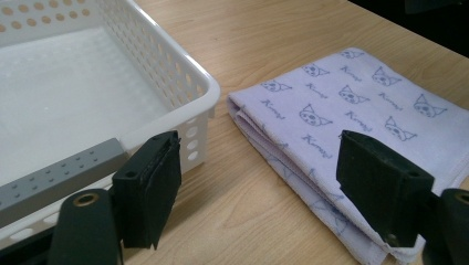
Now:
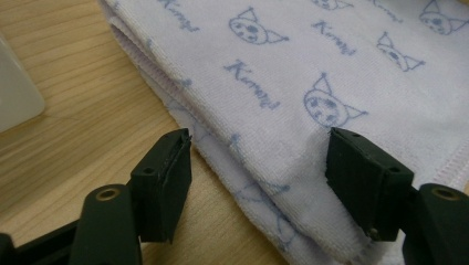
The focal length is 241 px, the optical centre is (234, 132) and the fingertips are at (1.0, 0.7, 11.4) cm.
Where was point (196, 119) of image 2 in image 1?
[285, 165]
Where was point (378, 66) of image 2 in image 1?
[387, 137]
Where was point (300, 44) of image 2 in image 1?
[339, 125]
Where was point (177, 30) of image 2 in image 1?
[275, 119]
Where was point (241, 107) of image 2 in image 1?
[313, 157]
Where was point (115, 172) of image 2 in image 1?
[239, 200]
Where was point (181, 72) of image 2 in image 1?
[282, 140]
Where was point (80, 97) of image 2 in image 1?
[218, 153]
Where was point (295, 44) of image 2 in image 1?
[337, 125]
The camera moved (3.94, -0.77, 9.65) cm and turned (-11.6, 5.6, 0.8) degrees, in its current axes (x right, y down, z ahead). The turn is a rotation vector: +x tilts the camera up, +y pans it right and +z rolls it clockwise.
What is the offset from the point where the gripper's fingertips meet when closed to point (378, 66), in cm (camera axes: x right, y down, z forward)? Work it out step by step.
Same point in image 1: (387, 137)
Lens distortion: small
Corrected for the turn = (387, 137) rotated by (11.6, -5.6, -0.8) degrees = (358, 87)
Disparity in y = 87 - 66 = 21 px
Pixels from centre = 87 - 132 = -45 px
Depth = (focal length × move down - pixels from centre × move ahead) / disparity = (241 × (-0.77) - (-45) × 9.65) / 21 = (-185.57 - (-434.25)) / 21 = 248.68 / 21 = 11.8 cm
Right of the camera = (x - centre x) × depth / focal length = (378 - 234) × 11.8 / 241 = 7.1 cm
Down from the camera = (y - centre y) × depth / focal length = (66 - 132) × 11.8 / 241 = -3.2 cm
From the fingertips = (right, down, depth) - fingertips = (7.1, -3.2, 11.8) - (1.0, 0.7, 11.4) = (6.1, -3.9, 0.4) cm
Between the fingers? no
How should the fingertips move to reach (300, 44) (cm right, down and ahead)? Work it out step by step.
Same point in image 1: (339, 125)
Lens distortion: small
Corrected for the turn = (339, 125) rotated by (11.6, -5.6, -0.8) degrees = (314, 75)
Disparity in y = 75 - 44 = 31 px
Pixels from centre = 75 - 132 = -57 px
Depth = (focal length × move down - pixels from centre × move ahead) / disparity = (241 × (-0.77) - (-57) × 9.65) / 31 = (-185.57 - (-550.05)) / 31 = 364.48 / 31 = 11.8 cm
Right of the camera = (x - centre x) × depth / focal length = (300 - 234) × 11.8 / 241 = 3.2 cm
Down from the camera = (y - centre y) × depth / focal length = (44 - 132) × 11.8 / 241 = -4.3 cm
From the fingertips = (right, down, depth) - fingertips = (3.2, -4.3, 11.8) - (1.0, 0.7, 11.4) = (2.2, -5.0, 0.4) cm
Between the fingers? no
